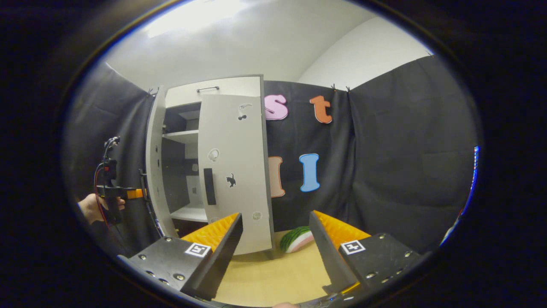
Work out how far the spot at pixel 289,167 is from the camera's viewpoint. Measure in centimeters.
94.0 centimeters

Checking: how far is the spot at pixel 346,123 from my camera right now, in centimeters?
103.5 centimeters

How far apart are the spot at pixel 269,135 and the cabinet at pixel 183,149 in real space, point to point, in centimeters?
57.8 centimeters

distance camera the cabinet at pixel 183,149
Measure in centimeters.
72.3 centimeters

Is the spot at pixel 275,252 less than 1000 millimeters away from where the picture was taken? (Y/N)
Y

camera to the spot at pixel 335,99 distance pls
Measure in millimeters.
1053 millimeters

